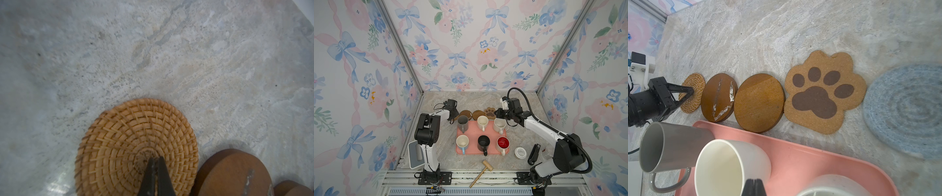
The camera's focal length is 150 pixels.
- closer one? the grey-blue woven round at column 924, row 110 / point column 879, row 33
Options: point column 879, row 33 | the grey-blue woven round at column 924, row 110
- the grey-blue woven round at column 924, row 110
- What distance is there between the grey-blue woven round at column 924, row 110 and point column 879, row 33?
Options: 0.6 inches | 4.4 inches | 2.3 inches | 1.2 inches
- 4.4 inches
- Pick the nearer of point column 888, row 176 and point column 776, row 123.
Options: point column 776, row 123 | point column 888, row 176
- point column 888, row 176
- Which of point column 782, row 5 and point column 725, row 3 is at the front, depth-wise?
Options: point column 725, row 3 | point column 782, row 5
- point column 782, row 5
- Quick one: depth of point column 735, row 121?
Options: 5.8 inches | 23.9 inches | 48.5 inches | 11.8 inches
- 11.8 inches
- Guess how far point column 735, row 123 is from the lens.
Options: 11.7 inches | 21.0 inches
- 11.7 inches
